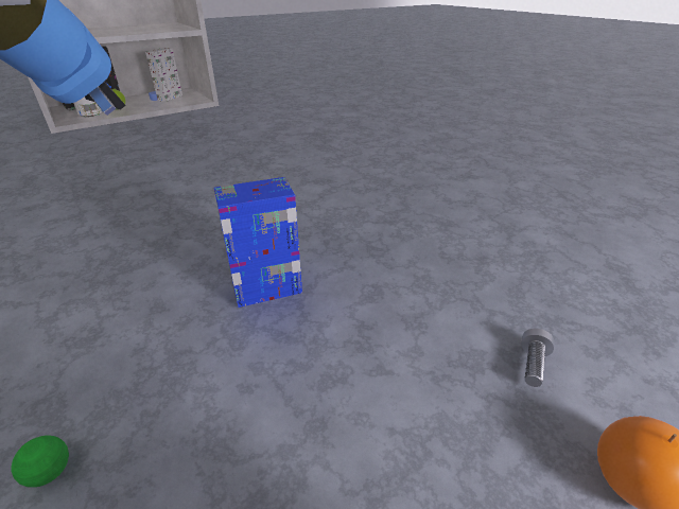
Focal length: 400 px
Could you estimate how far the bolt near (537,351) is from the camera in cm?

About 50.2 cm from the camera.

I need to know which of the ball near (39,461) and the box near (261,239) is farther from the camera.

Farther: the box

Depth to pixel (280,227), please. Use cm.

Roughly 55.5 cm from the viewpoint.

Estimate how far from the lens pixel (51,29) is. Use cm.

28.0 cm.

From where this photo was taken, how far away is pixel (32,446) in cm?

38.5 cm, roughly.

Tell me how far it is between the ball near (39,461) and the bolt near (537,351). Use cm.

They're about 54.7 cm apart.

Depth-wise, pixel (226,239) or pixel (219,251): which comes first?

Closer: pixel (226,239)

